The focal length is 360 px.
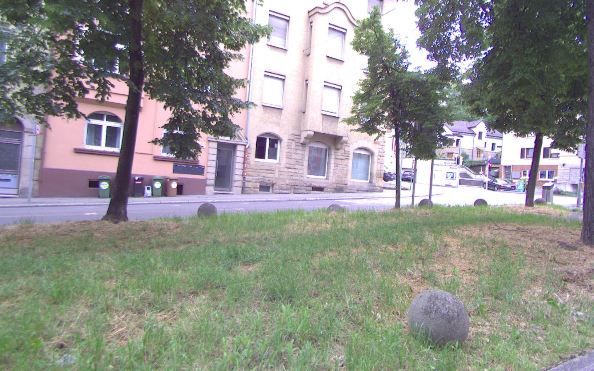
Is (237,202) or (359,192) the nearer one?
(237,202)

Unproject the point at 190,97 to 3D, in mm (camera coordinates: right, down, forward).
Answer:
(-1882, -1503, 6266)

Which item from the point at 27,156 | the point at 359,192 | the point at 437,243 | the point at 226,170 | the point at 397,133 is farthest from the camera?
the point at 359,192

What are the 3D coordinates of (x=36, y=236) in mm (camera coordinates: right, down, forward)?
(-4015, 755, 5468)

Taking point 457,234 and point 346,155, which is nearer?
point 457,234

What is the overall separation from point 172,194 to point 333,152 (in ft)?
32.7

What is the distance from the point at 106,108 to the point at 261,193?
328 inches

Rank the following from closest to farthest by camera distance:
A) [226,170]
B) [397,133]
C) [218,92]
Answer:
1. [218,92]
2. [397,133]
3. [226,170]

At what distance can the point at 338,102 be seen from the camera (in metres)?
21.2

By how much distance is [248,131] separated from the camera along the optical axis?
1912 cm

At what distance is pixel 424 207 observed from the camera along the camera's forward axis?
1176 centimetres

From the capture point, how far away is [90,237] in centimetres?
572

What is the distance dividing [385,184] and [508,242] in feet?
76.0

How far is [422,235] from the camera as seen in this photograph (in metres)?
6.68

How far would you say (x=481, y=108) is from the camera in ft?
30.0

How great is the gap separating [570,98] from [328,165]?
12.1 metres

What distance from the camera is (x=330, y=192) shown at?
2124cm

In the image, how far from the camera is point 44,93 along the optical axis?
16.6 ft

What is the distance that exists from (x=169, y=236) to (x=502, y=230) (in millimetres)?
6601

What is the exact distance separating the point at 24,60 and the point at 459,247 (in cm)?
721

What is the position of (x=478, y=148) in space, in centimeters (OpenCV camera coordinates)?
(3710, -730, 7356)

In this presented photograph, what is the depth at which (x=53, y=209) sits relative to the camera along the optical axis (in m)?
11.3
